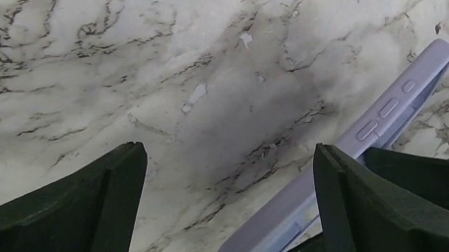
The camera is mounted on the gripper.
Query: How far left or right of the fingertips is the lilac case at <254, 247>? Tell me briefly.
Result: Measured left/right from the fingertips, the lilac case at <254, 247> sits 1.0 cm to the right.
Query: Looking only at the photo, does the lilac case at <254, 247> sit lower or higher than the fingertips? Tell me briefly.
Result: The lilac case at <254, 247> is lower in the photo.
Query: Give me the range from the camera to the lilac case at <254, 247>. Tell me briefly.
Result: In this image, the depth of the lilac case at <254, 247> is roughly 15.7 cm.
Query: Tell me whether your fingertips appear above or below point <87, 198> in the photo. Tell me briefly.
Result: The fingertips appear above point <87, 198> in the photo.
